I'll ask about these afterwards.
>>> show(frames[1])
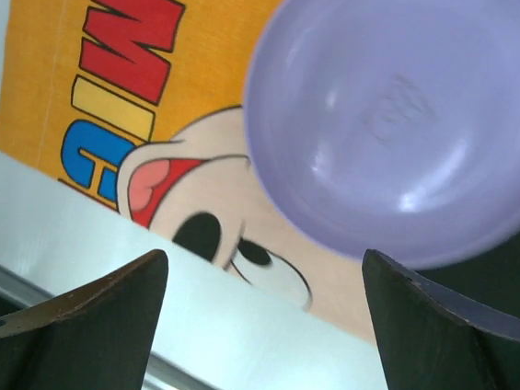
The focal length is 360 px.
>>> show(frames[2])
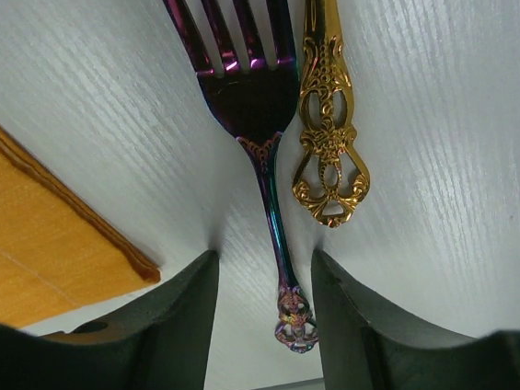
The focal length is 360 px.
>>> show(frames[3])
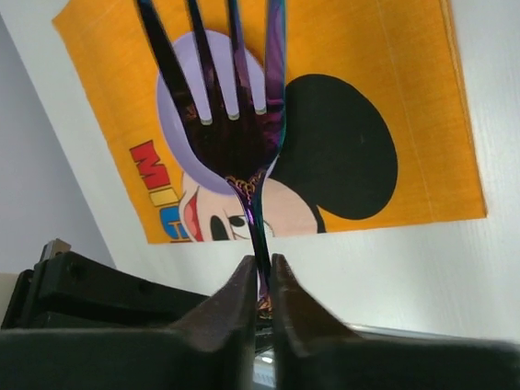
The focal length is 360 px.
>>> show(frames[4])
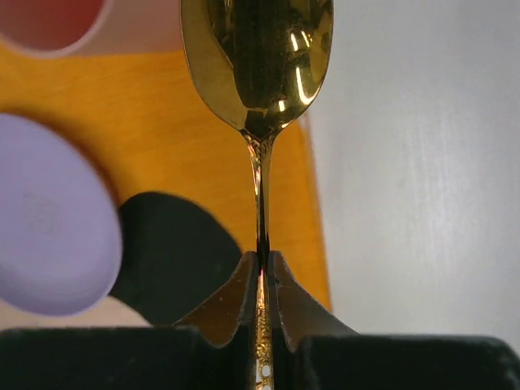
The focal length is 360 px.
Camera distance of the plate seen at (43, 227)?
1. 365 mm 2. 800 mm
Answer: 1.
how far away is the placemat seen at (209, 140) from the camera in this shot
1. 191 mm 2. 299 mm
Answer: 2.
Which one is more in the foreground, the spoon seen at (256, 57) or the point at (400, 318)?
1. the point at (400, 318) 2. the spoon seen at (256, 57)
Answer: 2.
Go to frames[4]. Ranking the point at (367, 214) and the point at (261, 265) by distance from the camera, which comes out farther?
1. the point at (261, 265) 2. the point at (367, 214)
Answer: 2.
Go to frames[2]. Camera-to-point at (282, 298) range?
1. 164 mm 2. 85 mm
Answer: 1.
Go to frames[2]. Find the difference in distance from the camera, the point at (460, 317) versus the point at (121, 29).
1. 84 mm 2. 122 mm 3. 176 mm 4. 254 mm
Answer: 1.
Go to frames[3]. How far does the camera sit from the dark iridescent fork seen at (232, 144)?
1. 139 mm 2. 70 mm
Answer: 1.
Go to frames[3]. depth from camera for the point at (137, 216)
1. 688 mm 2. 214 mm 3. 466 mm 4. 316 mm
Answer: 1.
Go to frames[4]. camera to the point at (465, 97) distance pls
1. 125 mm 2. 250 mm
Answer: 2.
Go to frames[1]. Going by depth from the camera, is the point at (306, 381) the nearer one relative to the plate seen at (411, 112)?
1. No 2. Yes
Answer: 1.
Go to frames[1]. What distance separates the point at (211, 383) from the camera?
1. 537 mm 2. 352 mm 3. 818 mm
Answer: 2.
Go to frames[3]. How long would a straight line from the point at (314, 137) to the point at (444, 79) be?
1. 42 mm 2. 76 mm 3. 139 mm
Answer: 3.
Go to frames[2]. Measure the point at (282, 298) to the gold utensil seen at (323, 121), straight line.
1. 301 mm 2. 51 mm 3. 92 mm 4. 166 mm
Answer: 3.
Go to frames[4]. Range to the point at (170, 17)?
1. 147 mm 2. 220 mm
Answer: 2.
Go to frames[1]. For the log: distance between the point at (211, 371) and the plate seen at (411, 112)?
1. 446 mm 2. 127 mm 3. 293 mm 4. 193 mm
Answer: 3.
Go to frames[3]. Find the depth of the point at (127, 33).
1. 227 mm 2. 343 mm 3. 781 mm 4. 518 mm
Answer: 4.
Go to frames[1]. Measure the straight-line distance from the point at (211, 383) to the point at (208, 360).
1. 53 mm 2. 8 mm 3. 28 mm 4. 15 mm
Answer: 3.
